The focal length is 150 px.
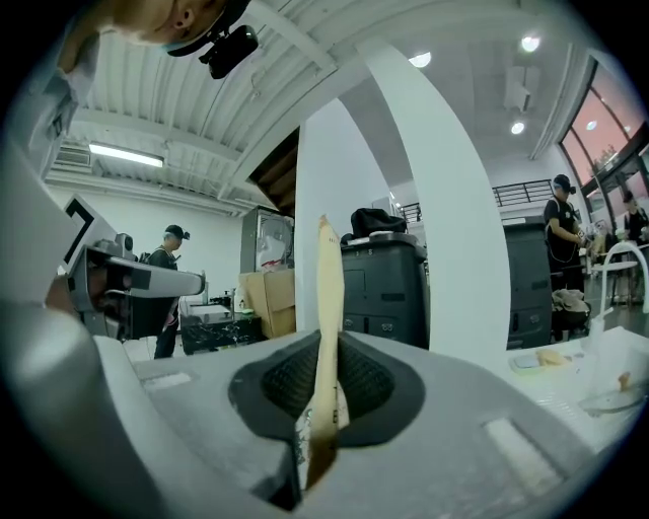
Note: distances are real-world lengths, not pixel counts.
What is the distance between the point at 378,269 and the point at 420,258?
0.782 ft

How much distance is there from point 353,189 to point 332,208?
2.087ft

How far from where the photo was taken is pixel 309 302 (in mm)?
1043

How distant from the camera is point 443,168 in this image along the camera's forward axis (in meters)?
0.346

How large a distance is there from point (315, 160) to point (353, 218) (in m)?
0.757

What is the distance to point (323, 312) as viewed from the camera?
0.334 ft

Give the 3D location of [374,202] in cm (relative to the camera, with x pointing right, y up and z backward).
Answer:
(72.3, 80.5, -218.8)

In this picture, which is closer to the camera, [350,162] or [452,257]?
[452,257]

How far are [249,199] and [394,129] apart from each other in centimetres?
437.0

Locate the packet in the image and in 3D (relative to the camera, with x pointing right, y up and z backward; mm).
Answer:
(327, 295), at (0, -29, -108)

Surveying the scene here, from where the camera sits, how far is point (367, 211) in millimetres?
941

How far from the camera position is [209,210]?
110.61 inches

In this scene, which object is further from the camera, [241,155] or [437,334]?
[241,155]

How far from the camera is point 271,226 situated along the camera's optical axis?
1.862 metres

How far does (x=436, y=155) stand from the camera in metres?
0.357

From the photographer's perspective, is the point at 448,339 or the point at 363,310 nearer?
the point at 448,339

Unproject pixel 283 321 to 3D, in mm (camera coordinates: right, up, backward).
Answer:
(-306, -469, -1007)

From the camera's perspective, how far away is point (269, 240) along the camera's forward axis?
5.968ft
